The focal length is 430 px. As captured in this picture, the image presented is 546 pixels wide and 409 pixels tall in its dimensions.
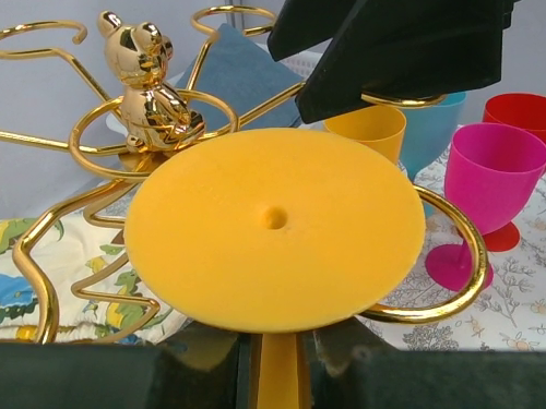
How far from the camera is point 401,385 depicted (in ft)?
0.104

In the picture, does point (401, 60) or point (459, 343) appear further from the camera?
point (459, 343)

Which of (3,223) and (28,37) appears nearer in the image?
(3,223)

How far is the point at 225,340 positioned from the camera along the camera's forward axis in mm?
80

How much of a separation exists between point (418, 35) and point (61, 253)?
44.3cm

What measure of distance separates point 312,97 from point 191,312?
0.379ft

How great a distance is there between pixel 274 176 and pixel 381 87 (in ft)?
0.276

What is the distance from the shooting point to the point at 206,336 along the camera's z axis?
0.269ft

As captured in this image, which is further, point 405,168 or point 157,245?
point 405,168

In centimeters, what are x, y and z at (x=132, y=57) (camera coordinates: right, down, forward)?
(-4.7, -5.0, 14.6)

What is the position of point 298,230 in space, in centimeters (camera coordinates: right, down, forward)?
(0.6, 0.6, 10.2)

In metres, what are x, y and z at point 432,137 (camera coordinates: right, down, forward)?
(0.179, -0.074, 0.469)

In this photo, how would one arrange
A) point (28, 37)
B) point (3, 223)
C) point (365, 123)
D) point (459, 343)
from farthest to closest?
point (28, 37) > point (3, 223) > point (365, 123) > point (459, 343)

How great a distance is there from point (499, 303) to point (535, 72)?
45.0cm

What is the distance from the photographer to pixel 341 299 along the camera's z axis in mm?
87

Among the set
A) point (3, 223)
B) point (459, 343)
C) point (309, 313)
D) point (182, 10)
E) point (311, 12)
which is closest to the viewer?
point (309, 313)

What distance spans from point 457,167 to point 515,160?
73 mm

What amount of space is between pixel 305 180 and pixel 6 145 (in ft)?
1.835

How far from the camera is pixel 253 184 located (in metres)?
0.116

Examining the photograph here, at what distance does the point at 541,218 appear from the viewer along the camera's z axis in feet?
1.759

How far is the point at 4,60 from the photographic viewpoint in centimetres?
51.8

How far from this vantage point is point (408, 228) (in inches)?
3.94

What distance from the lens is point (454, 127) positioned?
18.50 inches
